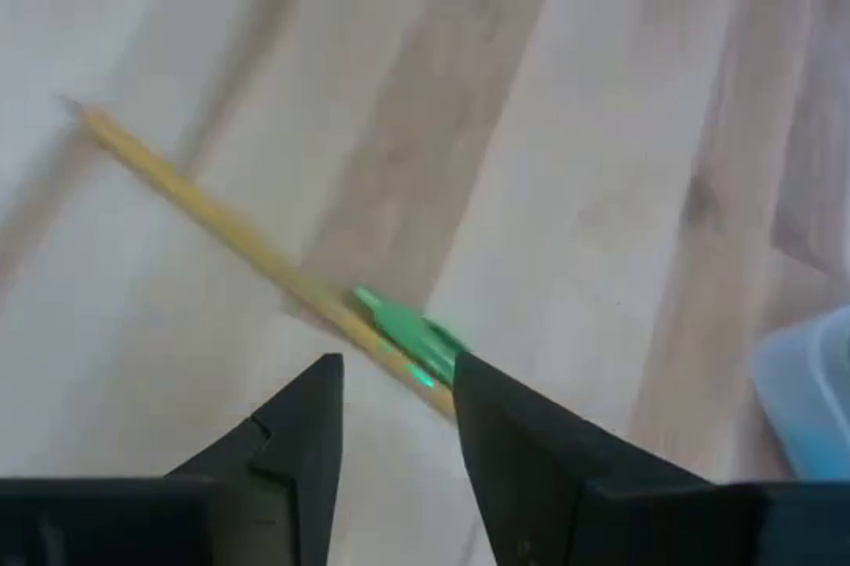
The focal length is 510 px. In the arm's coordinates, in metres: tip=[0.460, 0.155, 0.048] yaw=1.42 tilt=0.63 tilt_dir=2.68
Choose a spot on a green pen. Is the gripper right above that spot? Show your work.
Green pen: pixel (406, 337)
Where the gripper would land: (344, 386)
Offset right in the image ≈ 0.020 m
Offset up in the image ≈ 0.015 m
Image right, in the arm's axes = (cos(yaw), sin(yaw)) = (cos(1.42), sin(1.42)) = (0.150, 0.989)
Image up, in the arm's axes = (-sin(yaw), cos(yaw)) = (-0.989, 0.150)
Move = offset right × image right + offset up × image up = 0.020 × (0.150, 0.989) + 0.015 × (-0.989, 0.150) = (-0.012, 0.022) m
Target = tip + move = (0.460, 0.155) + (-0.012, 0.022) = (0.448, 0.177) m
Distance to move = √((-0.012)² + 0.022²) = 0.025 m
Lined up (within 0.02 m)? 0.025 ≥ 0.02, so no
